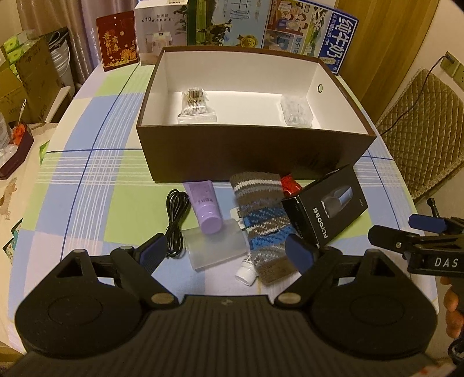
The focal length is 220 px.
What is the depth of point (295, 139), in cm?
26.6
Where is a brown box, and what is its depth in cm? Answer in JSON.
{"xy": [244, 83], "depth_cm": 44.6}
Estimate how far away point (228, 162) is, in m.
0.298
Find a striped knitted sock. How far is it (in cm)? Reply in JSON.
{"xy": [258, 191], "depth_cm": 26.6}
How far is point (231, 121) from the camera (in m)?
0.413
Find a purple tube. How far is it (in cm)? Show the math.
Location: (200, 192)
Opposite edges: (193, 210), (216, 200)
Apparent size = sqrt((216 - 193)^2 + (210 - 200)^2) = 25 px
Actual size: about 3.2 cm
Distance = focal length * actual size / apparent size = 220 * 3.2 / 25 = 28.2 cm
